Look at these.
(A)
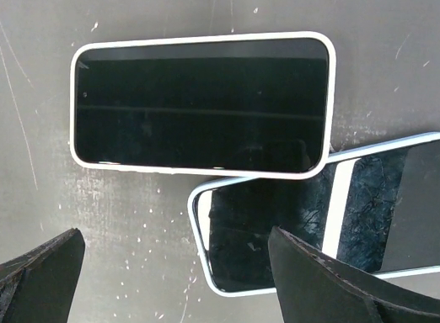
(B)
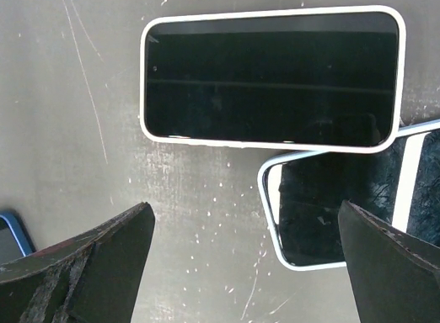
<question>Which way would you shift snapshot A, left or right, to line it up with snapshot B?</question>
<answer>right</answer>
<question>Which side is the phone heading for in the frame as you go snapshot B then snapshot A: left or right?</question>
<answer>left</answer>
